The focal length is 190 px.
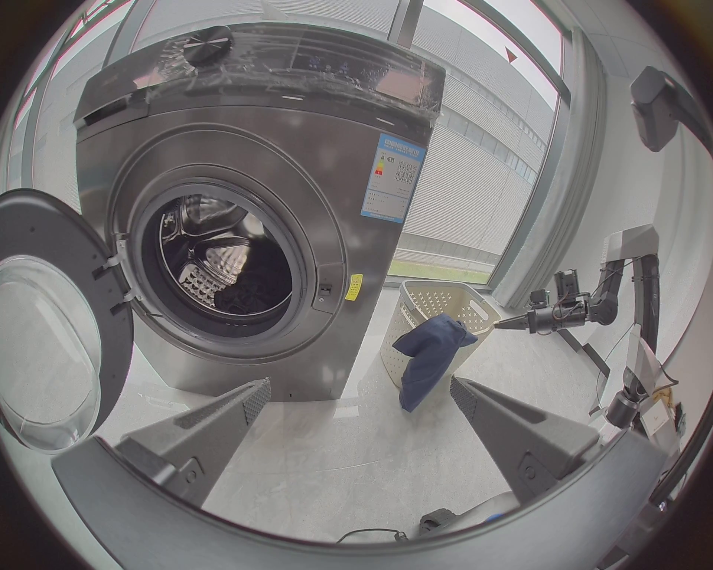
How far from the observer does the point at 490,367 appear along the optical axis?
84.4 centimetres

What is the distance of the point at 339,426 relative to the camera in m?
0.521

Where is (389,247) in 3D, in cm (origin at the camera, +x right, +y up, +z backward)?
(5.0, 5.6, -29.3)

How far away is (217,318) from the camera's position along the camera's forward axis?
0.379 m

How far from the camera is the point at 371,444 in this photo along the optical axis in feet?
1.606

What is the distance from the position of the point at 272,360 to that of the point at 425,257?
1186mm

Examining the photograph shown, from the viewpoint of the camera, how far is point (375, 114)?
0.179 m

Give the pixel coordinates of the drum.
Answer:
(222, 259)

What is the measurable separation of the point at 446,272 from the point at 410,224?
559mm

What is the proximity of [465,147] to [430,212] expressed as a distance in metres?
0.483

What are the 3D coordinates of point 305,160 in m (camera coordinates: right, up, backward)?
(-0.061, 0.147, -0.202)

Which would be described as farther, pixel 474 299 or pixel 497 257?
pixel 497 257

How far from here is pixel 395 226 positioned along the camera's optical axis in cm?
27.4

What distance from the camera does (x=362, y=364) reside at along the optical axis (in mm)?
744

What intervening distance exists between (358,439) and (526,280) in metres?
1.673

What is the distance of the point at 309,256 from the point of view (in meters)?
0.287

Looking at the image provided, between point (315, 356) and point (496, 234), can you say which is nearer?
point (315, 356)

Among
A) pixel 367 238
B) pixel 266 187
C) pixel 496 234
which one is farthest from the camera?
pixel 496 234
